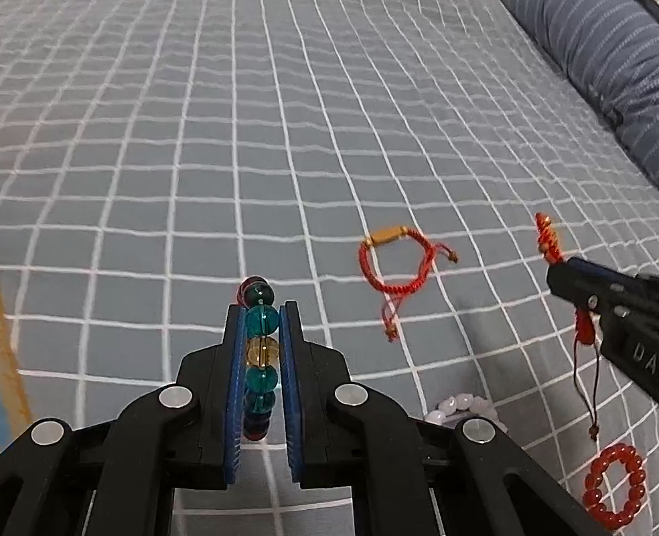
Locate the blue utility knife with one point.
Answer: I can't find the blue utility knife in this picture.
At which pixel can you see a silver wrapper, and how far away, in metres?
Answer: There isn't a silver wrapper in this view.
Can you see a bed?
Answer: Yes.
